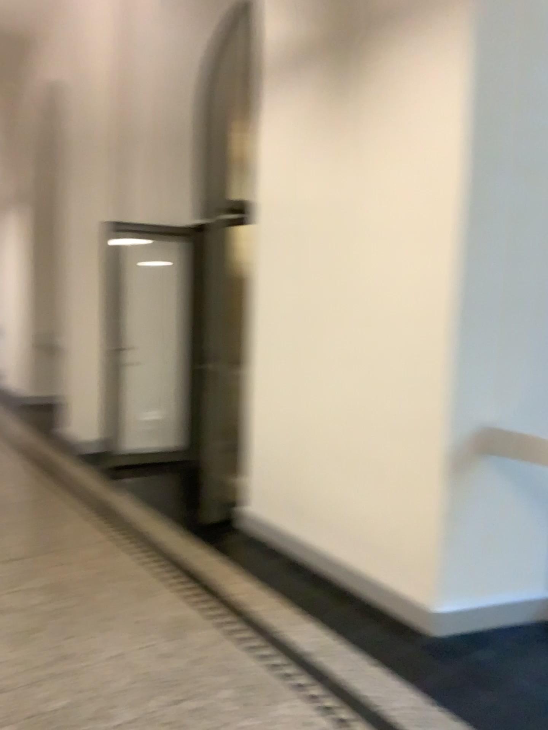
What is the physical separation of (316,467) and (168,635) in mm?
1173

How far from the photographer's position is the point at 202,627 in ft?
8.97

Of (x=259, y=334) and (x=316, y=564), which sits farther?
(x=259, y=334)

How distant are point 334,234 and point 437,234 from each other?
0.67m

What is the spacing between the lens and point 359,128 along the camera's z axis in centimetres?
303

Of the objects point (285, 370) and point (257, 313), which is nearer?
point (285, 370)

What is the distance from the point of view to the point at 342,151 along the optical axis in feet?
10.3

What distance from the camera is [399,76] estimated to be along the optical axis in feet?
9.23

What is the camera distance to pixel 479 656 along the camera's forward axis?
256 cm

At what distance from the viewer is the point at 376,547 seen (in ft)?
9.90

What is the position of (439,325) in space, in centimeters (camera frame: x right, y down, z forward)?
(72, -17, 268)

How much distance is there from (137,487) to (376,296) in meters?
2.64

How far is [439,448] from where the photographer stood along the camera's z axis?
2721 mm

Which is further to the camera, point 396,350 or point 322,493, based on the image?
point 322,493

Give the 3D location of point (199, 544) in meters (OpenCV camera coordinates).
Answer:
(-0.46, 1.11, 3.72)

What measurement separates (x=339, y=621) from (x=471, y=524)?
752mm

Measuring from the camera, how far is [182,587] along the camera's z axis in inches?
123

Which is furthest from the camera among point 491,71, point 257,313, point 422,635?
point 257,313

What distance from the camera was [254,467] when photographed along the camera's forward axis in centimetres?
387

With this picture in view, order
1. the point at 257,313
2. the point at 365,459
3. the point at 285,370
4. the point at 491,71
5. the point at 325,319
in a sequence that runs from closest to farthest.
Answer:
the point at 491,71
the point at 365,459
the point at 325,319
the point at 285,370
the point at 257,313

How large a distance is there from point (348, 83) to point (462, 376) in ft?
5.25

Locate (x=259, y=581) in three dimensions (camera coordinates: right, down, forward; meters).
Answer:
(-0.08, 1.15, 3.21)

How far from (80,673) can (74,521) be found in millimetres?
1684
